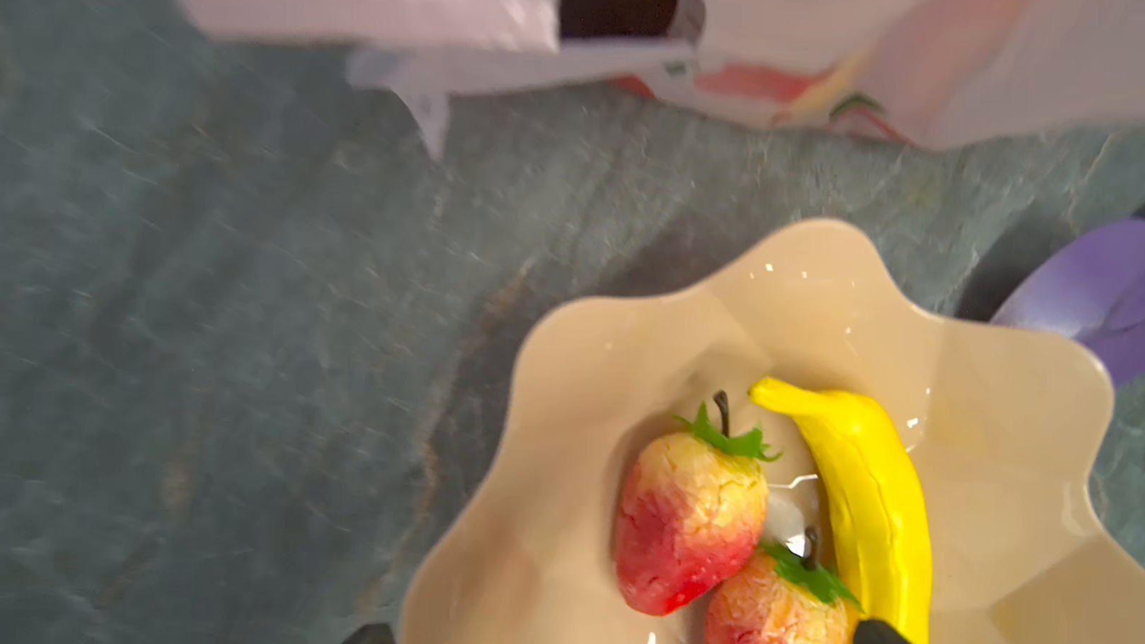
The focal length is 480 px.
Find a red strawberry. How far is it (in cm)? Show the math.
Pixel: (696, 491)
Endpoints: (614, 562), (765, 455)
Apparent size = √((765 − 614)² + (562 − 455)²) = 185 px
True size ≈ 6.8 cm
Distance = focal length × true size / apparent size = 480 × 6.8 / 185 = 17.6 cm
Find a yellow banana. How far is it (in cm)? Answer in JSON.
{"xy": [881, 542], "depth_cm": 15.9}
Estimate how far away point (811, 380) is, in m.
0.193
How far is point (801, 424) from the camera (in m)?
0.170
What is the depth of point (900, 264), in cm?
22.9
